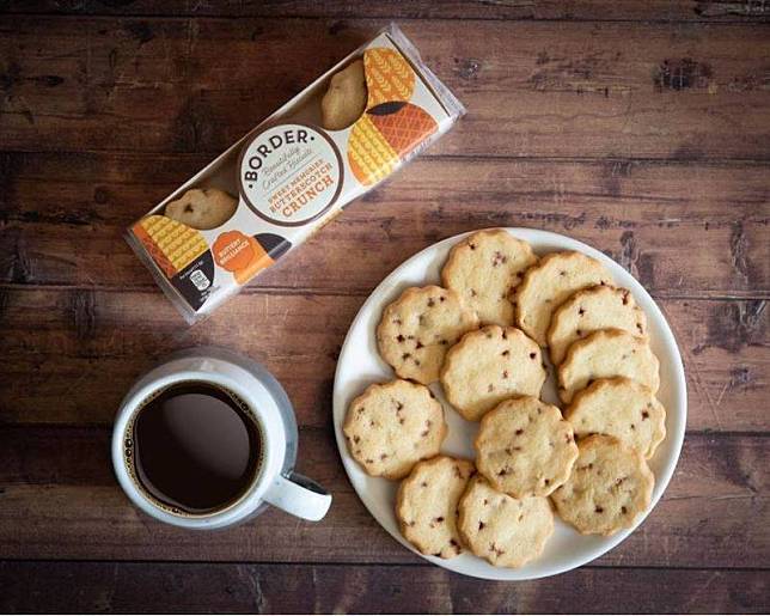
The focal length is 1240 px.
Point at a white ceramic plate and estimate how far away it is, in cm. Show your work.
Pixel: (463, 432)
Edges: (338, 363), (678, 456)
Size in pixels = √((678 - 338)² + (456 - 363)²) = 352 px
Actual size ≈ 20.3 cm
Distance from the camera = focal length · actual size / size in pixels = 1240 · 20.3 / 352 = 71.5 cm
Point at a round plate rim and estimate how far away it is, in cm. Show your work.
Pixel: (670, 435)
Edges: (332, 414), (686, 390)
Size in pixels = √((686 - 332)² + (414 - 390)²) = 355 px
Actual size ≈ 20.4 cm
Distance from the camera = focal length · actual size / size in pixels = 1240 · 20.4 / 355 = 71.3 cm
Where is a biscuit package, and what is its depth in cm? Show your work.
Pixel: (293, 174)
Edges: (157, 279), (427, 68)
Size in pixels = √((427 - 157)² + (279 - 68)²) = 343 px
Actual size ≈ 19.2 cm
Distance from the camera = focal length · actual size / size in pixels = 1240 · 19.2 / 343 = 69.4 cm
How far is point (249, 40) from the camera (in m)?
0.75
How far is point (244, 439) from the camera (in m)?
0.68
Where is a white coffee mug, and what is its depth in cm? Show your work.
Pixel: (263, 414)
Edges: (141, 378), (328, 510)
Size in pixels = √((328 - 141)² + (510 - 378)²) = 229 px
Actual size ≈ 12.2 cm
Distance from the camera = focal length · actual size / size in pixels = 1240 · 12.2 / 229 = 66.1 cm
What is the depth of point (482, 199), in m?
0.75
